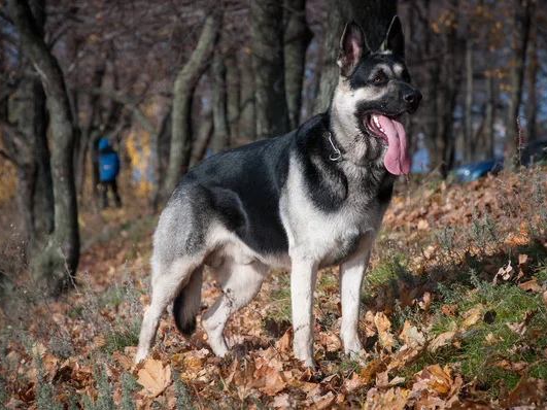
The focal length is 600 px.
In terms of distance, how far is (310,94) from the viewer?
29.2 metres

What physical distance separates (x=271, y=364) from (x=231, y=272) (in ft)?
4.18

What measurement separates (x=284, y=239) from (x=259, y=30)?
21.6 feet

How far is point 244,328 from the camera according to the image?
218 inches

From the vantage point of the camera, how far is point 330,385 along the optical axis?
3759mm

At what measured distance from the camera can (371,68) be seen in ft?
13.6

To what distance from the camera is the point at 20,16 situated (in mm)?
8991

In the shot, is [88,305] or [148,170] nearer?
[88,305]

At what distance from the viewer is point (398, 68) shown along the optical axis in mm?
4190

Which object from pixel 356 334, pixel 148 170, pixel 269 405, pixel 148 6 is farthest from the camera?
pixel 148 170

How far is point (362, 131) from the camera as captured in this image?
167 inches

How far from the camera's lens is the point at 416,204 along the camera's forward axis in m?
8.11

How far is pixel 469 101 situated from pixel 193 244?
21.6 meters

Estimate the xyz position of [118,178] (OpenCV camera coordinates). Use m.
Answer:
(-8.43, -1.43, 32.74)

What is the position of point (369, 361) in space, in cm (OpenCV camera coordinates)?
(63, 103, 392)

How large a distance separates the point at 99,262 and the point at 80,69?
11.4 metres

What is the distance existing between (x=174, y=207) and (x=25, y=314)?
2011mm

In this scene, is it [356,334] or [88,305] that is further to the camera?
[88,305]

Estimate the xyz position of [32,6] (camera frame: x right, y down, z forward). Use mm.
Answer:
(-4294, -3534, 10721)

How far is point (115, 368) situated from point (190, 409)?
157 centimetres

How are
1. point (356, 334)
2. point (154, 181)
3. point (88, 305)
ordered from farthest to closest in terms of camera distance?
point (154, 181) → point (88, 305) → point (356, 334)

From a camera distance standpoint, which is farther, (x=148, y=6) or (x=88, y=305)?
(x=148, y=6)

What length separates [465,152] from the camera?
31.5m
